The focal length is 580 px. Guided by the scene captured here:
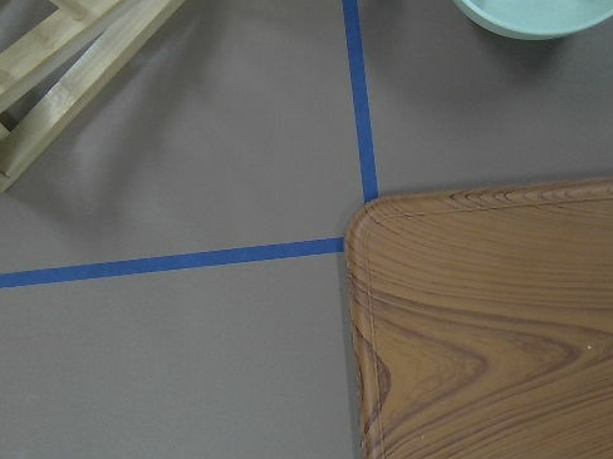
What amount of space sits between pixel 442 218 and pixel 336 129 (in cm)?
9.5

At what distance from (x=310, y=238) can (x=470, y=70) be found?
15.8 cm

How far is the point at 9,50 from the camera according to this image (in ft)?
1.115

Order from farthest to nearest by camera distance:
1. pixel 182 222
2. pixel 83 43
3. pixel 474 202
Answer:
pixel 182 222 > pixel 474 202 > pixel 83 43

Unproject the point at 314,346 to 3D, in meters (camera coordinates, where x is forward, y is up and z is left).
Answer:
(0.401, -0.081, -0.006)

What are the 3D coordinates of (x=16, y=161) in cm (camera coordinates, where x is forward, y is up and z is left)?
(40.5, 4.6, 19.7)

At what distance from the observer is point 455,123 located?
397 mm

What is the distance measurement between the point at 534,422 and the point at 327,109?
0.252 metres

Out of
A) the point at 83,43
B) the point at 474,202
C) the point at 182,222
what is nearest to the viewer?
the point at 83,43

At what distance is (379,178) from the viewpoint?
0.400 metres

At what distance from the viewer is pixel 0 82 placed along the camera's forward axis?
1.092 ft

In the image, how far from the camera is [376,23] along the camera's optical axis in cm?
40.3

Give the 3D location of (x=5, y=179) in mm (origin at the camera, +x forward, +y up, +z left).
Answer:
(407, 34, 206)

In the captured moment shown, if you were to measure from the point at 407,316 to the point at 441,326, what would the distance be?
0.023 m

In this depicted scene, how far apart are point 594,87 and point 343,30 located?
0.174m

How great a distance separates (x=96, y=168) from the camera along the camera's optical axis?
1.368ft

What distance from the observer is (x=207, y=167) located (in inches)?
16.17

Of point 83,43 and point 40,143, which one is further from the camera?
point 40,143

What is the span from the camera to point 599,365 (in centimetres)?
37.6

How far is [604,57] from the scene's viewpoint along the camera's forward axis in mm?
389

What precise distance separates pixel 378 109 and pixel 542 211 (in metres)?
0.128

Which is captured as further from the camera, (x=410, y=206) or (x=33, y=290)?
(x=33, y=290)

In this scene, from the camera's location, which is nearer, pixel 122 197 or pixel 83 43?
pixel 83 43
